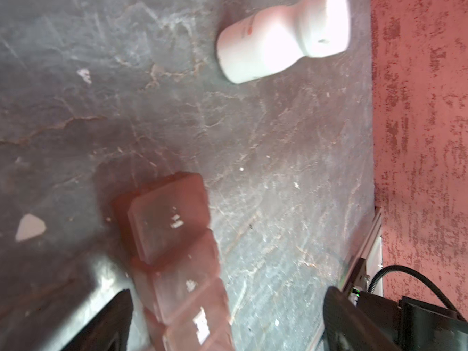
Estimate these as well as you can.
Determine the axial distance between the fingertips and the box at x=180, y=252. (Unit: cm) Around 2.0 centimetres to go.
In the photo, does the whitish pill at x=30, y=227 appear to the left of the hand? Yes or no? yes
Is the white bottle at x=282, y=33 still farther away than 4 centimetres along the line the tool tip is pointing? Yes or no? yes
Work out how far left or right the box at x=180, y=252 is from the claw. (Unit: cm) Close to 2.1 centimetres left.
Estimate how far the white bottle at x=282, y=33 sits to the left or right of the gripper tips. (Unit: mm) Around 31 millimetres right.
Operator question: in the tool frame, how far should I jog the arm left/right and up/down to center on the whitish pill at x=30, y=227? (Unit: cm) Shift 7.2 centimetres left and 3.1 centimetres up.
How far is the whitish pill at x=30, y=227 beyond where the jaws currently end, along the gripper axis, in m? Close to 0.008 metres.
